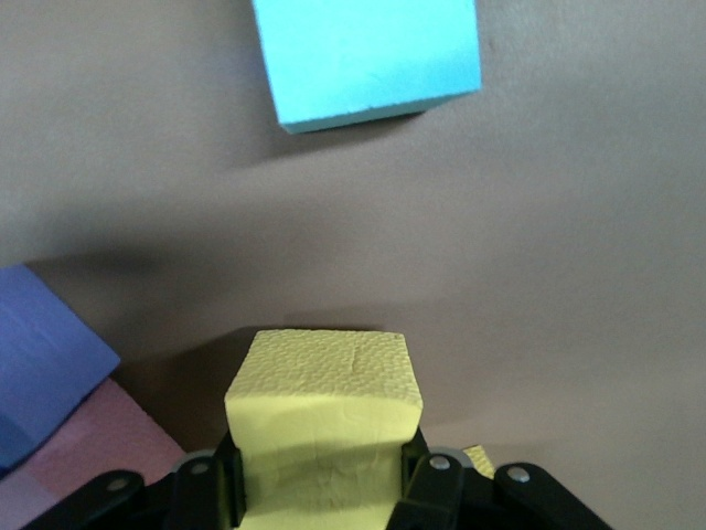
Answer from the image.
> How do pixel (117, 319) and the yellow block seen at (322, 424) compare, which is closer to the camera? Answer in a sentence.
Of the yellow block seen at (322, 424) and pixel (117, 319), the one nearer the lens is the yellow block seen at (322, 424).
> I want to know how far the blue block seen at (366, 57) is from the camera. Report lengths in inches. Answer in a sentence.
Measured from the camera, the blue block seen at (366, 57) is 4.6 inches away.
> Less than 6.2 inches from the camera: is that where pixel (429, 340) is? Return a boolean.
False
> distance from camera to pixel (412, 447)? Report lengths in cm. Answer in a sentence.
Pixel (412, 447) has a depth from the camera of 12.5 centimeters.
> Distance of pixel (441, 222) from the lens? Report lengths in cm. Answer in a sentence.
From where the picture was taken, pixel (441, 222) is about 19.1 centimeters away.
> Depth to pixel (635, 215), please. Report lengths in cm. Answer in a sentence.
The estimated depth of pixel (635, 215) from the camera is 19.7 centimeters.
